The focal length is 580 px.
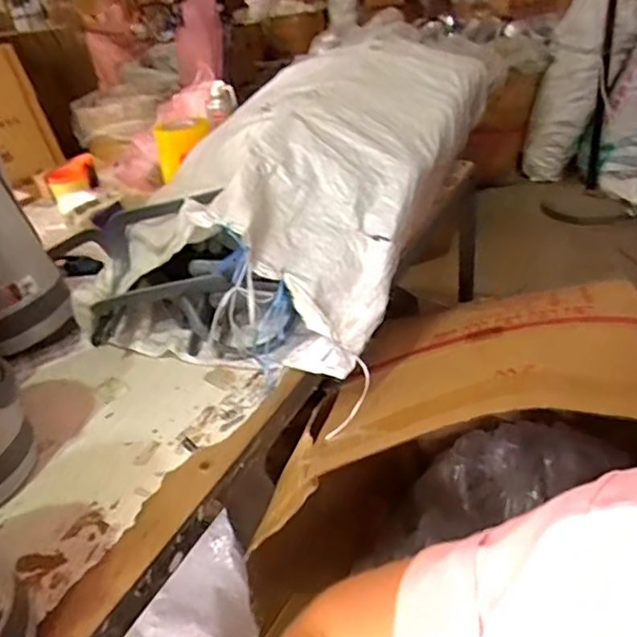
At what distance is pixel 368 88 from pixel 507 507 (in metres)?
0.770

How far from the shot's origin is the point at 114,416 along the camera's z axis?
0.713 meters

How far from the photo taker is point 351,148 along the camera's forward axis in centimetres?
82.7

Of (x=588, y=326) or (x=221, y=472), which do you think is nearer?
(x=221, y=472)

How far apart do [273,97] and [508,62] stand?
1963 millimetres

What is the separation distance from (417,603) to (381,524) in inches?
29.38

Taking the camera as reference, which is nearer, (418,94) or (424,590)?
(424,590)

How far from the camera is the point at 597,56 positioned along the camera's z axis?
2.135 m

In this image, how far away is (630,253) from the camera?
6.910 feet

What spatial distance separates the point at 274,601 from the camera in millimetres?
732

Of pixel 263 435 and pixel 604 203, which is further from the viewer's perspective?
pixel 604 203

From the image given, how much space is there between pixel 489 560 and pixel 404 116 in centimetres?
83.8

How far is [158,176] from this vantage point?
1.392 meters

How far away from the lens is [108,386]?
76.4cm

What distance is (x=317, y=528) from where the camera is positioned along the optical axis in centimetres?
98.3

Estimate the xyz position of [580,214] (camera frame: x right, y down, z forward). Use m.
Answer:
(1.116, -0.444, 2.462)

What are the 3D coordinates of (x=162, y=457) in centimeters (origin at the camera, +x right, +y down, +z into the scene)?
(-17.3, 15.4, 64.1)

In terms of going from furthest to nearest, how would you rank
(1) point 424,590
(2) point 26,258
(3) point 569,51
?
(3) point 569,51 > (2) point 26,258 > (1) point 424,590

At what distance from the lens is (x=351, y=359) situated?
2.244 feet

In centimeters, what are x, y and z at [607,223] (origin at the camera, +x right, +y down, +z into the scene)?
(113.6, -37.1, 226.9)

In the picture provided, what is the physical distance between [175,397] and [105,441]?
0.100m

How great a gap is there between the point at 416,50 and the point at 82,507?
1031 millimetres

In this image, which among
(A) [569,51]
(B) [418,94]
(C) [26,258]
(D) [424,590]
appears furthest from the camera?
(A) [569,51]
